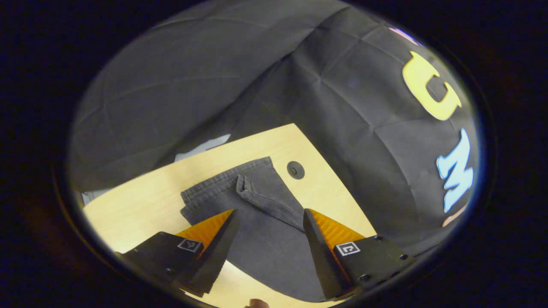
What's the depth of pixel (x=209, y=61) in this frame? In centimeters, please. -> about 47.3 cm
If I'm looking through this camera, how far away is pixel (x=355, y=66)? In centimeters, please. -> about 41.8 cm
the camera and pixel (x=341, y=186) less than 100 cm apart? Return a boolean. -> true
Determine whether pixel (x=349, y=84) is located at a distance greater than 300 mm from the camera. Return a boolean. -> true
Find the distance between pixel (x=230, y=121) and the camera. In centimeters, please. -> about 118.0 cm
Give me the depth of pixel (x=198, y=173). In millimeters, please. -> about 244 mm
